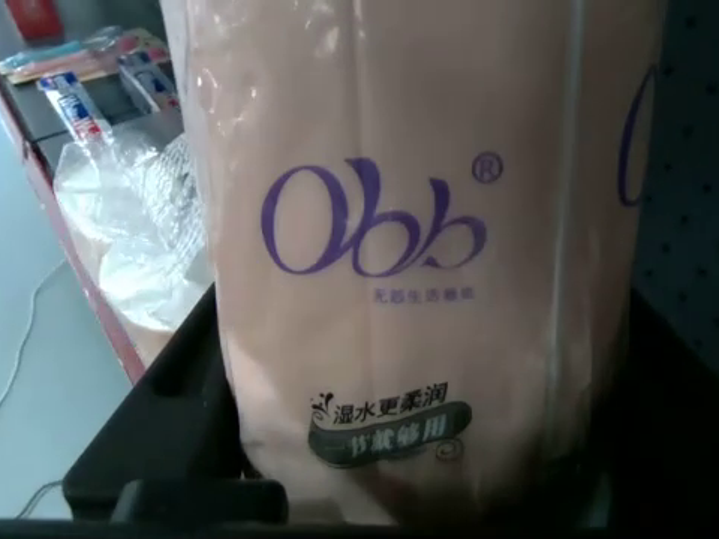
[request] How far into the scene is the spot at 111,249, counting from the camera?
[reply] 26.5 centimetres
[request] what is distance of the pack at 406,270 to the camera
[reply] 7.1 centimetres
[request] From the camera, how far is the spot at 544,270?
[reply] 7.4 centimetres
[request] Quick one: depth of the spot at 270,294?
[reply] 7.4 centimetres
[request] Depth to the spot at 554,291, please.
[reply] 7.6 centimetres
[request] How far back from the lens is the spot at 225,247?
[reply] 7.2 centimetres
